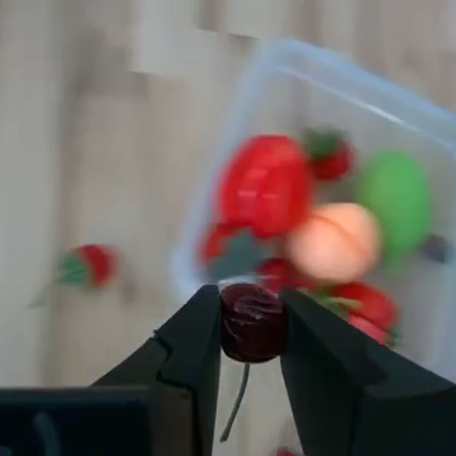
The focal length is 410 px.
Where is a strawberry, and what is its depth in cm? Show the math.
Position in the image: (326, 145)
Edges: (327, 129), (330, 180)
Size in the image = sqrt((330 - 327)^2 + (180 - 129)^2) = 51 px
Physical size ≈ 3.4 cm
Distance from the camera = focal length * physical size / size in the image = 410 * 3.4 / 51 = 27.3 cm
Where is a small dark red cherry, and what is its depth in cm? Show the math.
Position in the image: (252, 316)
Edges: (253, 284), (253, 362)
Size in the image = 362 - 284 = 78 px
Physical size ≈ 1.8 cm
Distance from the camera = focal length * physical size / size in the image = 410 * 1.8 / 78 = 9.5 cm
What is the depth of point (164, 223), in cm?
27.0
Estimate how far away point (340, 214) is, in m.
0.239
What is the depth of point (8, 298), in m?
0.241
